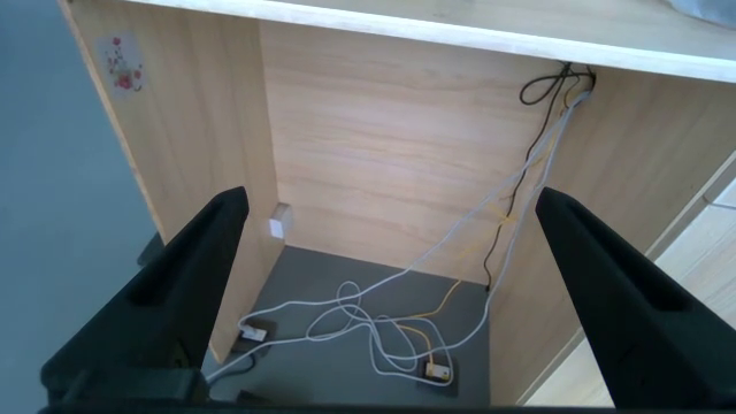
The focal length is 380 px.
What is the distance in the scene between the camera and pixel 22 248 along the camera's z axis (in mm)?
1411

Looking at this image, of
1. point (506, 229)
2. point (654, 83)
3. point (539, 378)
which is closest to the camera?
point (654, 83)

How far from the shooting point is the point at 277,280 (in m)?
1.32

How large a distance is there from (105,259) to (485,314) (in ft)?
4.61

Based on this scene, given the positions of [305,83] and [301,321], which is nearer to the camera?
[305,83]

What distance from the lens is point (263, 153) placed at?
1055mm

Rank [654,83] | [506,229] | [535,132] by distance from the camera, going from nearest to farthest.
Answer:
[654,83], [535,132], [506,229]

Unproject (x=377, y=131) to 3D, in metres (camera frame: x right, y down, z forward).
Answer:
(0.007, -0.210, 1.018)

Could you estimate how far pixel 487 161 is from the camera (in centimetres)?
102.2

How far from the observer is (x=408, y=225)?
123.4 cm

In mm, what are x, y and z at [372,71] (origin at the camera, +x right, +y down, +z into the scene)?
(-8, -330, 912)

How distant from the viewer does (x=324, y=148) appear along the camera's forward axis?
42.68 inches

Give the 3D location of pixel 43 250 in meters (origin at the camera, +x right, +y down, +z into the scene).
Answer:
(-1.246, 0.146, 1.422)

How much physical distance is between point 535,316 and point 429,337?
39.6cm

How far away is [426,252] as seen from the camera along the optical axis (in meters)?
1.31

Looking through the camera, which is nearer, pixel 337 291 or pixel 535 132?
pixel 535 132

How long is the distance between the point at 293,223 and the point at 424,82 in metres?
0.68

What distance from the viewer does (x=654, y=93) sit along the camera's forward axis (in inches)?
23.69

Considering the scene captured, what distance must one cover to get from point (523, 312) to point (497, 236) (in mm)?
272

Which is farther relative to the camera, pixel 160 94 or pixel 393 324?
pixel 393 324

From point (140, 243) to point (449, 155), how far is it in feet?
4.09

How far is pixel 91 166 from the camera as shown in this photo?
1608 millimetres

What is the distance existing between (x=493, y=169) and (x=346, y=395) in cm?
75.1
